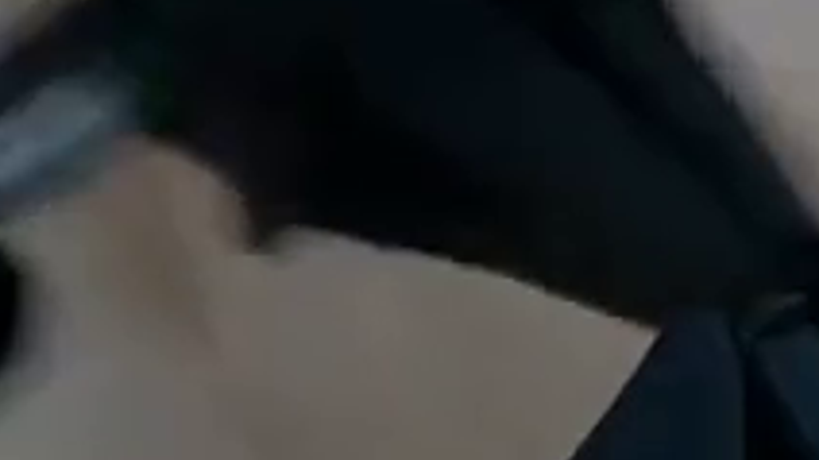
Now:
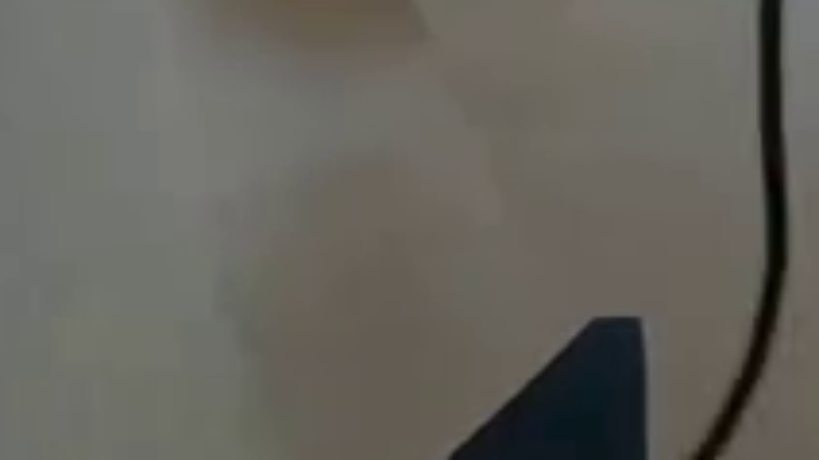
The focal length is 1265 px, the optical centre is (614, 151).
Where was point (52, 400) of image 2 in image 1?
out of view
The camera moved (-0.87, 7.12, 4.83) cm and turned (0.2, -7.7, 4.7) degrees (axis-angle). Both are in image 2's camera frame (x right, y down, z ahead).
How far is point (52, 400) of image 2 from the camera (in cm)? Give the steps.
Same point in image 1: out of view, so can't triangulate
Estimated depth ≈ 17.5 cm
